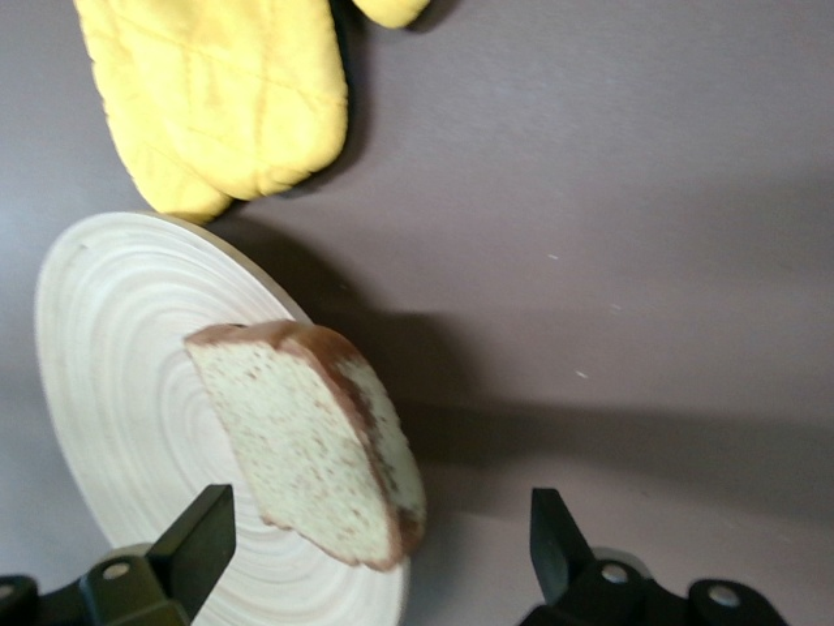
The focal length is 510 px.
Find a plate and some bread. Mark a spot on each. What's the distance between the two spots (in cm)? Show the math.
Plate: pixel (132, 281), depth: about 28.8 cm
Bread: pixel (302, 404), depth: about 19.0 cm
Difference in the image plane: about 13.2 cm
Depth difference = 28.8 - 19.0 = 9.8 cm
Total distance = sqrt(difference in the image plane^2 + depth difference^2) = sqrt(13.2^2 + 9.8^2) = 16.4 cm
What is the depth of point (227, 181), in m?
0.229
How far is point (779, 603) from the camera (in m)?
0.183
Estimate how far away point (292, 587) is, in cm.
30.8
